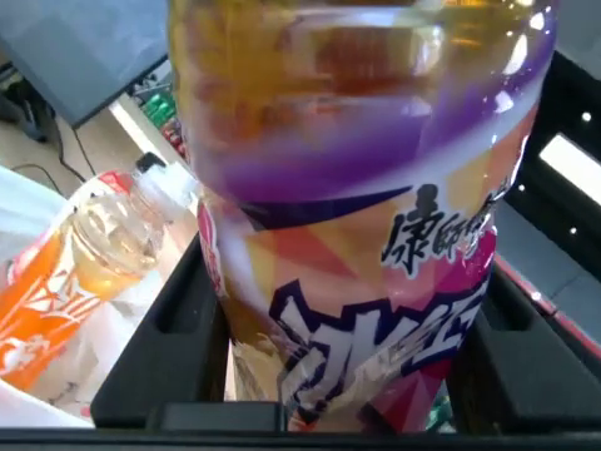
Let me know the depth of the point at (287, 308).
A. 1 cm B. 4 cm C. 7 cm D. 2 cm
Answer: C. 7 cm
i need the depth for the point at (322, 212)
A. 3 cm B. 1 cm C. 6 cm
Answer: C. 6 cm
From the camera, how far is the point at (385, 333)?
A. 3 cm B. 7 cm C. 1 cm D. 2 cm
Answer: B. 7 cm
